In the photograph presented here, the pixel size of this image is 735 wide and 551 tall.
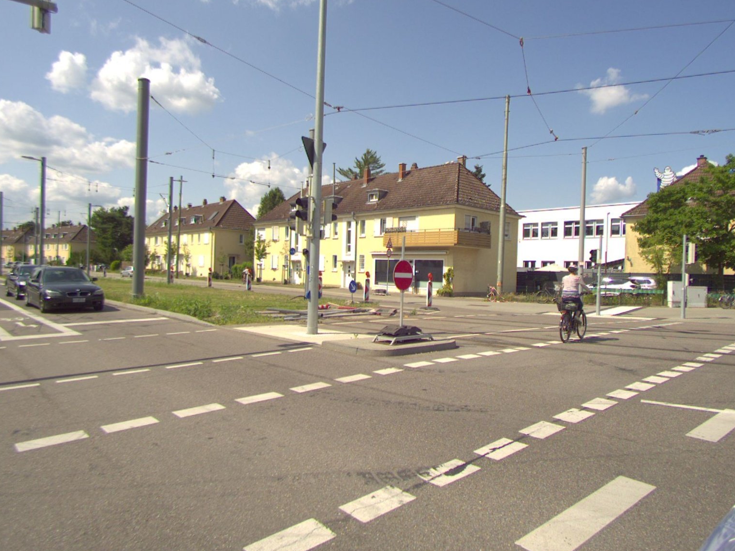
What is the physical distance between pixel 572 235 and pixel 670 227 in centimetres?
3528

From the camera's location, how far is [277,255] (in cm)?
4980

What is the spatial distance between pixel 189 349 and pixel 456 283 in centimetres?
2668

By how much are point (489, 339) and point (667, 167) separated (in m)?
55.1

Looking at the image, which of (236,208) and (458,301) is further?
(236,208)

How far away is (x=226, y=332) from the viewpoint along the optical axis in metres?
11.4

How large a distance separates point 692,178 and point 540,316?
2579cm

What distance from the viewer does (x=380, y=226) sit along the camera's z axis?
38857 mm

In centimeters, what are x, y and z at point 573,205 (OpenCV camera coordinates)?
(2699, -885, 6268)

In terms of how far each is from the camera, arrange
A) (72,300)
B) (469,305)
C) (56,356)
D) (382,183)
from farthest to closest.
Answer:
(382,183) > (469,305) > (72,300) > (56,356)

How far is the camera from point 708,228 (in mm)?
27235

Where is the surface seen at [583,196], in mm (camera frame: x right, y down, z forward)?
(11614, -4086, 25695)

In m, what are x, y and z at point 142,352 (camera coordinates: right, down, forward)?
(-4.07, 1.34, 8.62)

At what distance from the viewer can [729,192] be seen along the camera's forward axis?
1094 inches

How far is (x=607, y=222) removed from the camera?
59.5 meters

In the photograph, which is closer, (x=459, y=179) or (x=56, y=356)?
(x=56, y=356)

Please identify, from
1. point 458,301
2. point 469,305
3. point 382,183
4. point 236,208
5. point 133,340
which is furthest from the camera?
point 236,208

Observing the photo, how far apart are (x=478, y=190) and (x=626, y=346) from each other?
28135 mm

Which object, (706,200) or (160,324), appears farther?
(706,200)

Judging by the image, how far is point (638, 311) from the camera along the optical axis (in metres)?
22.3

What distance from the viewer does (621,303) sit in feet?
86.6

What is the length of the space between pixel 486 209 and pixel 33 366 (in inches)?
1272

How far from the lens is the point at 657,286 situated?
2859cm
